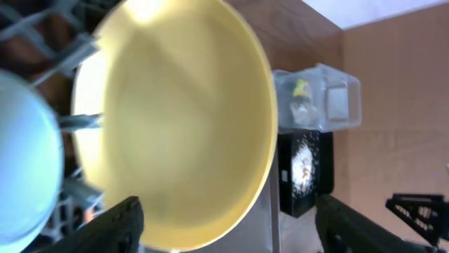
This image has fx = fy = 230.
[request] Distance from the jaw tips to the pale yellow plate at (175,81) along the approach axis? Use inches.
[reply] 4.0
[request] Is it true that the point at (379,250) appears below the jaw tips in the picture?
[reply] yes
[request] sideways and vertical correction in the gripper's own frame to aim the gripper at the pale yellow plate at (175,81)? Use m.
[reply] 0.038 to the left / 0.027 up
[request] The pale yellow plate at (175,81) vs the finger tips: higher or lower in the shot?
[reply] higher
